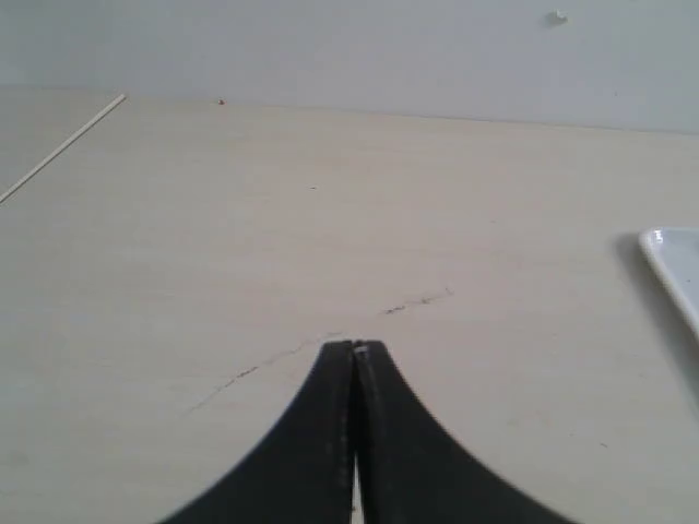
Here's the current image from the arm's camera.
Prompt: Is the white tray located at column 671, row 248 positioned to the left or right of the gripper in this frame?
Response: right

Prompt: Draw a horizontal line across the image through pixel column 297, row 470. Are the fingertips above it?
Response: yes

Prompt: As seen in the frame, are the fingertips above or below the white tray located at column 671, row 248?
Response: below

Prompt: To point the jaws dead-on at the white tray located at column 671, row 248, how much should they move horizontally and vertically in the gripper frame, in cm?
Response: right: 25.8 cm, then down: 8.9 cm

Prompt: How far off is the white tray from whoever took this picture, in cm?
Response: 43.6 cm

